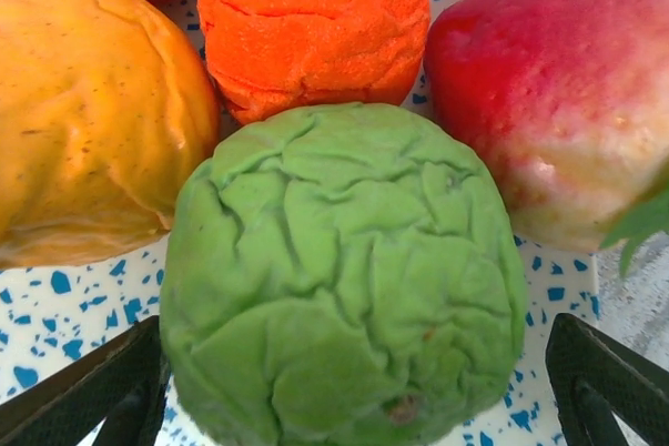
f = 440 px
Q: Which direction should the wrinkled green fruit at <343, 301> be nudged, right or left, to bring it sideways toward the red fruit at <567, 79> in the picture?
A: Right.
Q: Of the right or left border of the picture, which does the red fruit at <567, 79> sit nearer to?
A: Right.
Q: If this photo were turned upside down, which would then appear higher in it: the red fruit at <567, 79> or the wrinkled green fruit at <343, 301>?
A: The wrinkled green fruit.
